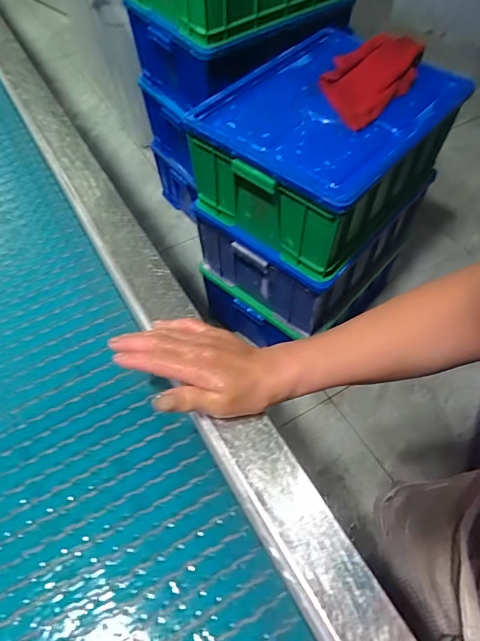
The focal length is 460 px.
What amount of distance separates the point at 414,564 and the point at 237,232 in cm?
78.8

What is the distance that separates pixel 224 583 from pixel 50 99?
27.97 inches

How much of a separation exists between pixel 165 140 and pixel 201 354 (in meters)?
1.37

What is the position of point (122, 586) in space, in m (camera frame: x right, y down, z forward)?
(-0.097, 0.220, 0.378)

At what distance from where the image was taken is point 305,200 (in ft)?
2.86

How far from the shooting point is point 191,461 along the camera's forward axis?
1.424 feet

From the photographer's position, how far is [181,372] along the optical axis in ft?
1.30

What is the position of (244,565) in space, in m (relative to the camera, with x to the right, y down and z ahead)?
(0.004, 0.206, 0.385)

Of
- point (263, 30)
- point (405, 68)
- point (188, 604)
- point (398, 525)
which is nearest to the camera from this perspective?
point (188, 604)

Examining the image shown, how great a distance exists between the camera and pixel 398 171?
100.4 centimetres

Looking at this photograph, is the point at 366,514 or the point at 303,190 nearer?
the point at 303,190

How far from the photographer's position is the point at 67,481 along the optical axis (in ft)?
1.40

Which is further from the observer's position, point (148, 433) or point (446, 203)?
point (446, 203)

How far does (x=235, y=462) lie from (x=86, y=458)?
0.15 m

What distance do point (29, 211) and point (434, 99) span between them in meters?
0.87

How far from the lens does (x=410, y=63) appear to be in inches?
39.35

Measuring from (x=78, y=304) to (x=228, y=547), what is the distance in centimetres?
31.5

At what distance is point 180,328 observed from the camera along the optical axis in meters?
0.44

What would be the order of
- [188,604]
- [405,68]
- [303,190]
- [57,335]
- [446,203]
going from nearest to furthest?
[188,604], [57,335], [303,190], [405,68], [446,203]

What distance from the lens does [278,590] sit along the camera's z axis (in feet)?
1.23

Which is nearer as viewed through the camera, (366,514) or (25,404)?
(25,404)

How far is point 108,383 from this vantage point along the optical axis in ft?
1.57

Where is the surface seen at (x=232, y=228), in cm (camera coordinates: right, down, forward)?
(-1.7, -22.5, 111.4)
